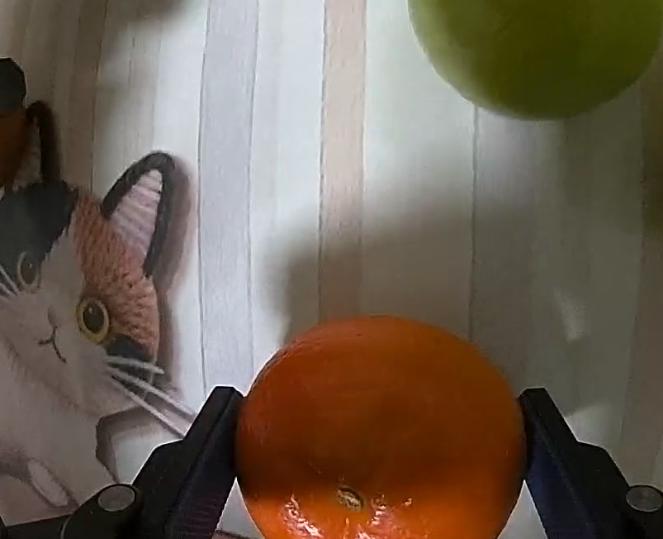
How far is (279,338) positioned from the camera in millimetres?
141

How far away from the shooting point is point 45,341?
171mm

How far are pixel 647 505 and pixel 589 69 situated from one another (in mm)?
73

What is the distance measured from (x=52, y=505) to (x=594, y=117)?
24.9 cm

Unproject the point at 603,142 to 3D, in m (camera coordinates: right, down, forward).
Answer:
(0.066, -0.031, 0.110)

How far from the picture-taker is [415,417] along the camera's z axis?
8.5cm

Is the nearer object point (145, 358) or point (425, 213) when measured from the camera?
point (425, 213)

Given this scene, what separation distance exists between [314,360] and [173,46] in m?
0.11

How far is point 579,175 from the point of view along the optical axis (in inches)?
4.44

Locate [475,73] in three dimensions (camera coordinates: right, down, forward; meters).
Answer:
(0.026, -0.036, 0.085)

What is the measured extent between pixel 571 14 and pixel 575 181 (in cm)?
5.6

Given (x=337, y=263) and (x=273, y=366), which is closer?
(x=273, y=366)

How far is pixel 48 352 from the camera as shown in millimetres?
172

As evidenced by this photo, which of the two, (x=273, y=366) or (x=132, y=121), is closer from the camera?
(x=273, y=366)

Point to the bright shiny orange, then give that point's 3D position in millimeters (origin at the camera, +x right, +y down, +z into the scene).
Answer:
(379, 452), at (8, 31, 83)

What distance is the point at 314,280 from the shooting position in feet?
0.45

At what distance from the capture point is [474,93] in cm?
9.3

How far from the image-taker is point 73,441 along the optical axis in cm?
17.3
